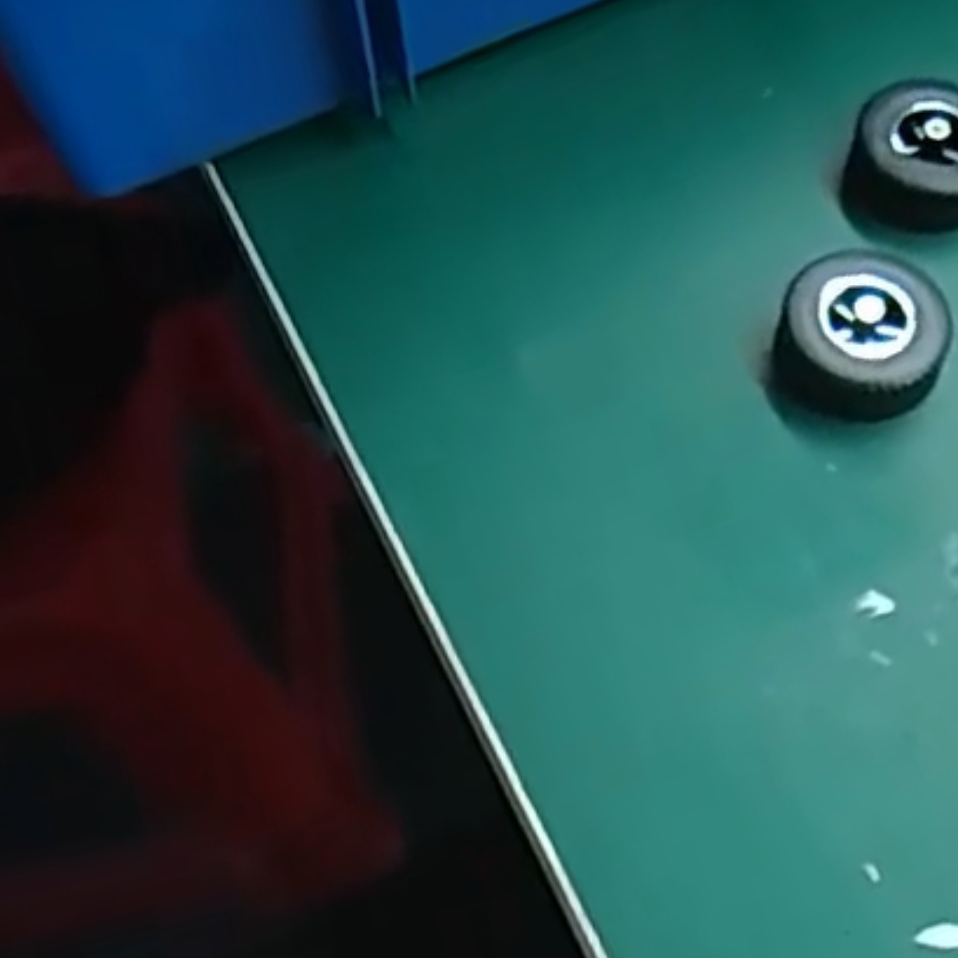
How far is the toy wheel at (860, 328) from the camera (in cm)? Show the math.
Edges: (772, 338), (951, 338)
Physical size ≈ 4.2 cm
Apparent size = 951 - 772 = 179 px
Focal length ≈ 1420 px
Distance = focal length * physical size / apparent size = 1420 * 4.2 / 179 = 33.3 cm
